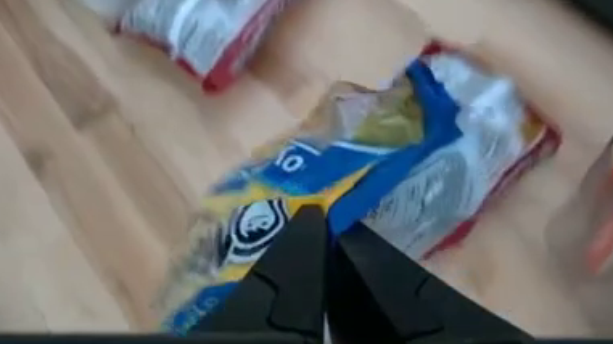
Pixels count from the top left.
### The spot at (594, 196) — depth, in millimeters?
~303 millimeters

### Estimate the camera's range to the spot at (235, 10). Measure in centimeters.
~38.2 centimeters

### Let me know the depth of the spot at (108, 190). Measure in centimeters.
~37.1 centimeters

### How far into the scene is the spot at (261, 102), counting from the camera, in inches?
~15.5 inches

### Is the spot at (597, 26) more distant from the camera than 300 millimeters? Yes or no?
yes

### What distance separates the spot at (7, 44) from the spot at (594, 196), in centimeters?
~44.9 centimeters

